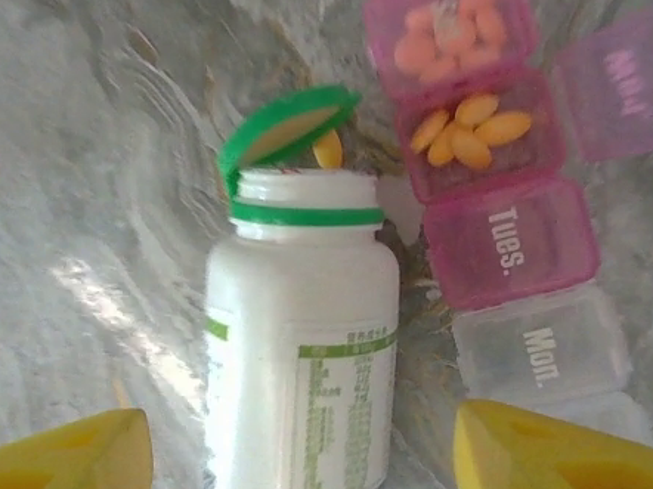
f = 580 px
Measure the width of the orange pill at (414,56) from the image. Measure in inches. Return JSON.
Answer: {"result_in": 0.4}
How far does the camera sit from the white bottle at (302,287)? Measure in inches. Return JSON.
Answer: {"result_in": 5.1}
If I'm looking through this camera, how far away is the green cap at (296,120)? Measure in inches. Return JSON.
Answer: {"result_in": 5.7}
